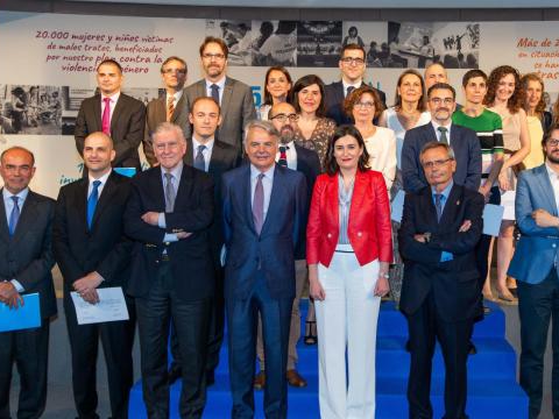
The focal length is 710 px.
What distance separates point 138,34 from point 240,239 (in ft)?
26.8

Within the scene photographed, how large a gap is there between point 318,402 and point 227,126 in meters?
1.87

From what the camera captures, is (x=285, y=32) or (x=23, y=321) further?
(x=285, y=32)

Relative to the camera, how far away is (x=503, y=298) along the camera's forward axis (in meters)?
5.12

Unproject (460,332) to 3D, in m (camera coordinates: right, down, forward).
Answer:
(0.96, 0.65, 3.77)

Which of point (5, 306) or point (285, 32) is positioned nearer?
point (5, 306)

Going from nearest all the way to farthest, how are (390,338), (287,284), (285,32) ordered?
(287,284) → (390,338) → (285,32)

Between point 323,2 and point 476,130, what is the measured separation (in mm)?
6456

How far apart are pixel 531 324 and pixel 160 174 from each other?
7.51 ft

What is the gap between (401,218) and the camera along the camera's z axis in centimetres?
393

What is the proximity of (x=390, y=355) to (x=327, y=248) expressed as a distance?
1.27 metres

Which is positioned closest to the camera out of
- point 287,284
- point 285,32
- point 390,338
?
point 287,284

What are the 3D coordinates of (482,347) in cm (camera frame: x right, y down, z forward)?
(135, 92, 471)

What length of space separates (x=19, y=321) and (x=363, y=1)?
8017 mm

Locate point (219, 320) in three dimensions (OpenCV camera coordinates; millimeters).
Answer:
(-361, 671, 4290)

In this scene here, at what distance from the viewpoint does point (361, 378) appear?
3.72m

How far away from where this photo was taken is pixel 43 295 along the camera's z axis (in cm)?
400

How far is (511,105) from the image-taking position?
500cm

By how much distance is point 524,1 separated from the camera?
1052 centimetres

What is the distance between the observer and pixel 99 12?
11022mm

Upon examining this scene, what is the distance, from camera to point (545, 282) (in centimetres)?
405

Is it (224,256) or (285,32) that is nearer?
(224,256)

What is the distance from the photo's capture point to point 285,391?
3.76 meters
